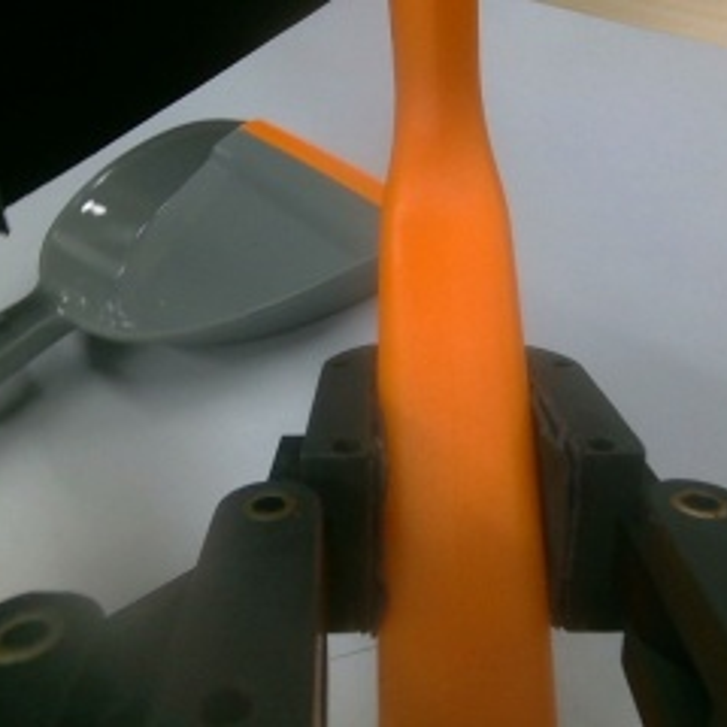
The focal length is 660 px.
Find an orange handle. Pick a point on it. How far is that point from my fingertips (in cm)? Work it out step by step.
Where the fingertips would meet: pixel (441, 412), depth ≈ 11.2 cm
Orange handle: pixel (464, 634), depth ≈ 7.5 cm
Forward = object depth − fingertip depth = 7.5 − 11.2 = -3.7 cm
Right of the fingertips ≈ 0.0 cm
Down from the fingertips ≈ 2.3 cm
Distance = √(forward² + right² + down²) = √((-3.7)² + 0.0² + 2.3²) = 4.4 cm
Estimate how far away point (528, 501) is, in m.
0.082
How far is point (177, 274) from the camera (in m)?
0.318
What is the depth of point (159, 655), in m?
0.062
